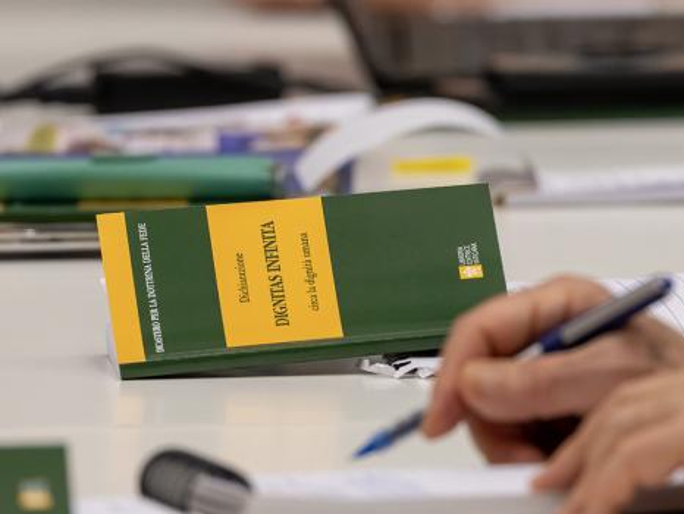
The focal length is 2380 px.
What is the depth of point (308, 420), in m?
1.046
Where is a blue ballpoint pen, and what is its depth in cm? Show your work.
Position in the image: (551, 342)
Edges: (354, 454), (671, 281)
Size in pixels = sqrt((671 - 354)^2 + (454 - 281)^2) = 361 px
True size: about 13.5 cm
Distance from the camera = focal length * true size / size in pixels = 2380 * 13.5 / 361 = 89.0 cm
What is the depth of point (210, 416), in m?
1.053
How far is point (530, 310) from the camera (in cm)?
91.6
